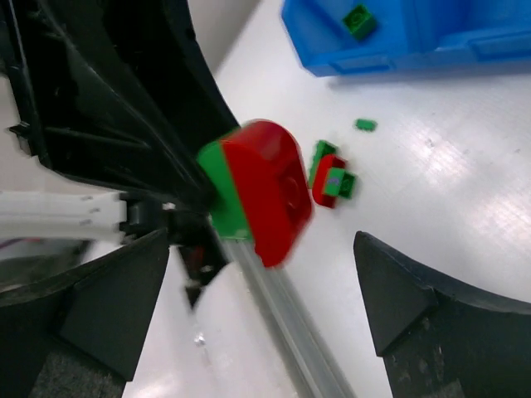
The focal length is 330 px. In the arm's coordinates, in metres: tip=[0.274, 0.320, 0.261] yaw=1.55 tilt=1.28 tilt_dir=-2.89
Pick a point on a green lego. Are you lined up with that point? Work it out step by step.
Green lego: pixel (360, 22)
Where the gripper would land if lowered vertically: (260, 238)
Error right in the image ≈ -0.032 m (as if seen from straight overhead; perspective puts the point's pixel right of the landing spot)
Error up in the image ≈ 0.300 m
Image right, in the arm's axes = (cos(yaw), sin(yaw)) = (cos(1.55), sin(1.55)) = (0.021, 1.000)
Image up, in the arm's axes = (-sin(yaw), cos(yaw)) = (-1.000, 0.021)
Move = error right × image right + error up × image up = -0.032 × (0.021, 1.000) + 0.300 × (-1.000, 0.021) = (-0.301, -0.026) m
New position = tip + move = (0.274, 0.320) + (-0.301, -0.026) = (-0.027, 0.294) m
Distance to move = √((-0.301)² + (-0.026)²) = 0.302 m
Lined up (within 0.02 m)? 0.302 ≥ 0.02, so no
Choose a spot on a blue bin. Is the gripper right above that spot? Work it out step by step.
Blue bin: pixel (419, 33)
Where the gripper would land if lowered vertically: (260, 238)
Error right in the image ≈ 0.042 m
Error up in the image ≈ 0.206 m
Image right, in the arm's axes = (cos(yaw), sin(yaw)) = (cos(1.55), sin(1.55)) = (0.021, 1.000)
Image up, in the arm's axes = (-sin(yaw), cos(yaw)) = (-1.000, 0.021)
Move = error right × image right + error up × image up = 0.042 × (0.021, 1.000) + 0.206 × (-1.000, 0.021) = (-0.205, 0.046) m
New position = tip + move = (0.274, 0.320) + (-0.205, 0.046) = (0.069, 0.366) m
Distance to move = √((-0.205)² + 0.046²) = 0.210 m
Lined up (within 0.02 m)? 0.210 ≥ 0.02, so no
